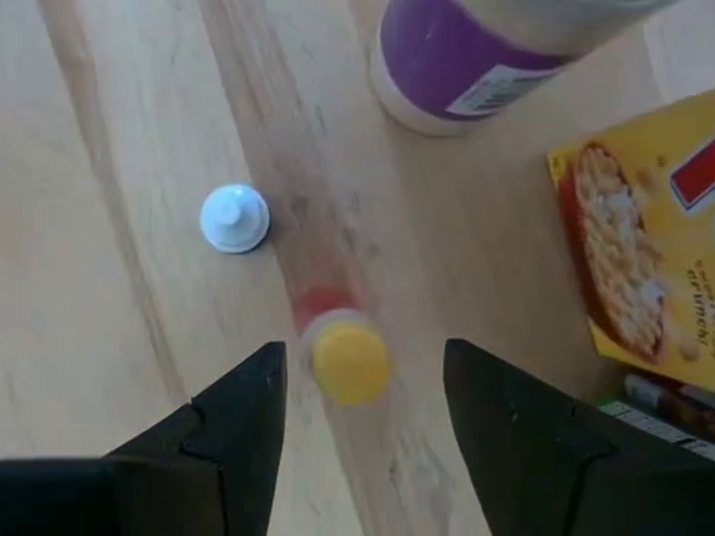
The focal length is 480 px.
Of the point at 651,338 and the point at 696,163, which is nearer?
the point at 696,163

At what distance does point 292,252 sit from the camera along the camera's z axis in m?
0.16

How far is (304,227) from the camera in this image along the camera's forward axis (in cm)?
15.6

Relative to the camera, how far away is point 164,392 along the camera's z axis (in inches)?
5.97

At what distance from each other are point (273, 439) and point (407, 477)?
9.4 centimetres

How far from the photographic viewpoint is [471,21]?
9.2 centimetres

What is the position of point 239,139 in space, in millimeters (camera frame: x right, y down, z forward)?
(-38, -41, 152)

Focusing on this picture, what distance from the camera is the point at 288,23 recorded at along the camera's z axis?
15.3 centimetres

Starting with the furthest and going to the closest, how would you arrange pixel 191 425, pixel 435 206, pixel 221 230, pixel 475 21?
pixel 435 206
pixel 221 230
pixel 475 21
pixel 191 425

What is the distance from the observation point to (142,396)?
151mm

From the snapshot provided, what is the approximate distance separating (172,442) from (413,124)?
12.1 centimetres

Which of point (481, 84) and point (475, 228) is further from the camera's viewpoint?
point (475, 228)

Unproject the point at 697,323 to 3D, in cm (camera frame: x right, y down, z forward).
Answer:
(8.2, 1.4, 12.2)

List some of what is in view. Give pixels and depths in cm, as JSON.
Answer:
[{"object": "yellow box", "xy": [687, 237], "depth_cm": 11.7}, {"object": "purple garlic powder jar", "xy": [471, 60], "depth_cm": 10.3}, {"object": "tiny yellow-capped bottle", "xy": [349, 359], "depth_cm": 9.5}, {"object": "white-capped bottle", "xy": [234, 219], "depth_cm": 11.1}]

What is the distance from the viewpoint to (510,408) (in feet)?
0.25

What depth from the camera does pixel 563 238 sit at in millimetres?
168

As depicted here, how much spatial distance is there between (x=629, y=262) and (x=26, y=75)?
188 millimetres
